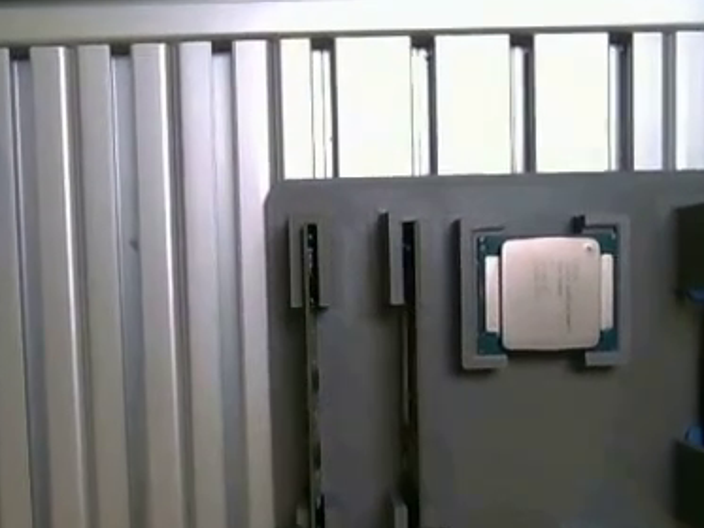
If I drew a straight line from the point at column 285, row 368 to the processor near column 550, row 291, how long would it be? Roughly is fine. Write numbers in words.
Eleven centimetres.
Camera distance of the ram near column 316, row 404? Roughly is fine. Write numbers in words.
Twenty-nine centimetres.
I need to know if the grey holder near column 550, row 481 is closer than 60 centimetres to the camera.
Yes.
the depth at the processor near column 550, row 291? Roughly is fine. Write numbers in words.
Twenty-nine centimetres.
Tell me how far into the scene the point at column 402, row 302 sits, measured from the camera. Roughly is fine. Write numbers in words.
Twenty-seven centimetres.
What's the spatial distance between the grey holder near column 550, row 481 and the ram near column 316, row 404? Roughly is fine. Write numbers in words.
Ten centimetres.
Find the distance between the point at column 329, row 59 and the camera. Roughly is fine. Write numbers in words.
Thirty-one centimetres.
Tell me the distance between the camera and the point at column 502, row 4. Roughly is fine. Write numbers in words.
Thirty-one centimetres.
